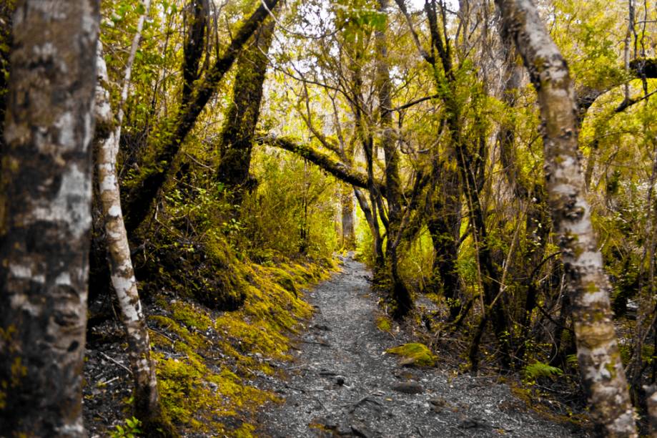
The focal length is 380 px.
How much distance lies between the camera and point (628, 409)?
2656 millimetres

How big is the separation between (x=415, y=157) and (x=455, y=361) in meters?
3.99

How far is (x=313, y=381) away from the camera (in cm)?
618

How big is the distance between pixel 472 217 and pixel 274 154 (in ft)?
23.8

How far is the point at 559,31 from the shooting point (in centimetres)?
635

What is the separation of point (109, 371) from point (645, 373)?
297 inches

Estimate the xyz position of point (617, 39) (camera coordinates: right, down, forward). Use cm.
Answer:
(489, -305, 652)

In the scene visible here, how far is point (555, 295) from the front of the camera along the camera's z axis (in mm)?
7027

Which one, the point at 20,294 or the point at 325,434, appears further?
the point at 325,434

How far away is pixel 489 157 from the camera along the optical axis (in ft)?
22.3

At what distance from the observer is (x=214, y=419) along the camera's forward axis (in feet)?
13.8

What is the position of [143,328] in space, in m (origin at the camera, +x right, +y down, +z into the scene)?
(-1.56, 0.92, 3.23)

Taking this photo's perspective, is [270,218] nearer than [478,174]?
No

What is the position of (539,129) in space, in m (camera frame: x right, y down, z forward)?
(1.63, -0.69, 2.98)

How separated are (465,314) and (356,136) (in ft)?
16.1

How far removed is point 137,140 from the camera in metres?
4.66

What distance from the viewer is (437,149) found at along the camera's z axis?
7.42m

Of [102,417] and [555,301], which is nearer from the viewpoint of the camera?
[102,417]

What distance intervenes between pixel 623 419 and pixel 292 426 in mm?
3429

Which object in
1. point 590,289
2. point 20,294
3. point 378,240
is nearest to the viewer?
point 20,294

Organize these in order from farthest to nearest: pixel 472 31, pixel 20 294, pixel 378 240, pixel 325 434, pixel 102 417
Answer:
1. pixel 378 240
2. pixel 472 31
3. pixel 325 434
4. pixel 102 417
5. pixel 20 294

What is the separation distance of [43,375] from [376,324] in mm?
8674

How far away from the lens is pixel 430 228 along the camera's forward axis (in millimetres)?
8617
